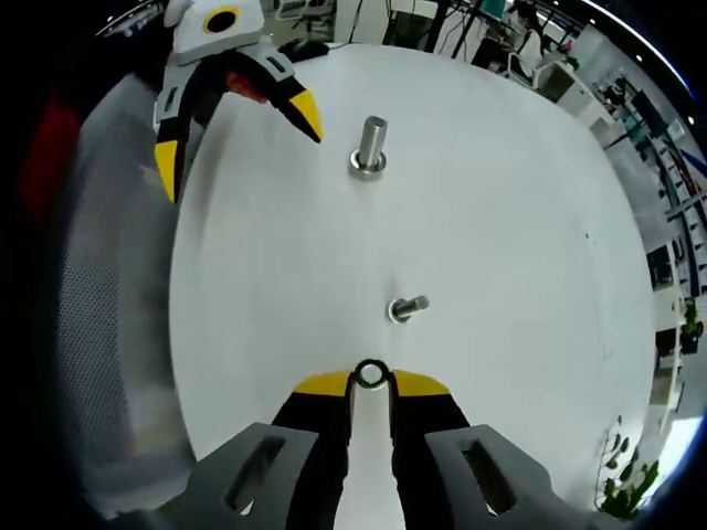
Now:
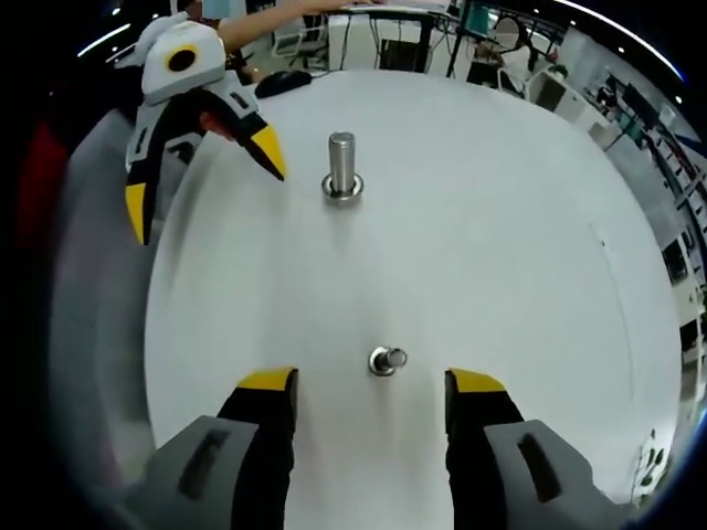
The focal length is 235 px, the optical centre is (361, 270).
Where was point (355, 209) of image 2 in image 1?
[378, 183]
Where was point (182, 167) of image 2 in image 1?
[201, 130]
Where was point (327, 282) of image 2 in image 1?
[352, 243]
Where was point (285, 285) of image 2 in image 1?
[315, 244]
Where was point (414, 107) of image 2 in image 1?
[429, 89]
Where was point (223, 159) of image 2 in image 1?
[243, 124]
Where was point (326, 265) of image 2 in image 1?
[351, 228]
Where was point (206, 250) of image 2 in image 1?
[234, 210]
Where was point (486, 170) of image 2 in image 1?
[490, 157]
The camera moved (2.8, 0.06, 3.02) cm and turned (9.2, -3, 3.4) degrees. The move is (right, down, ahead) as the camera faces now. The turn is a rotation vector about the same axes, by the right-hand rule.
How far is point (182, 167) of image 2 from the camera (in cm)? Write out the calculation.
Same point in image 1: (201, 130)
Lens distortion: too large to triangulate
Estimated depth ≈ 23.1 cm
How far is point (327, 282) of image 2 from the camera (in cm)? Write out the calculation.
Same point in image 1: (352, 243)
Lens distortion: small
Without the rotation = (352, 243) rotated by (-9.2, 3, -3.4) degrees = (364, 281)
Parallax in x = 364 − 327 = 37 px
Pixels from centre = 364 − 361 = 3 px
Depth = (focal length × move right − pixels from centre × move ahead) ÷ parallax = (235 × 2.8 − 3 × 3.02) ÷ 37 = (658 − 9.06) ÷ 37 = 648.94 ÷ 37 = 17.5 cm
